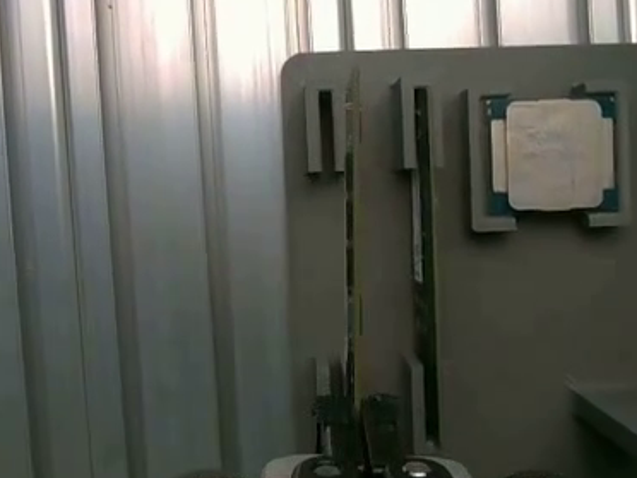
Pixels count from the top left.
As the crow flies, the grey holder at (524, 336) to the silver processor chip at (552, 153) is three inches.
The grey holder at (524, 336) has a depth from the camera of eleven inches.
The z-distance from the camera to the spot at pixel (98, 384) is eleven inches.
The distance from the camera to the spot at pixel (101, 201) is eleven inches.
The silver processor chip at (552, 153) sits ten inches from the camera.
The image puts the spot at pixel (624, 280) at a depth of eleven inches.
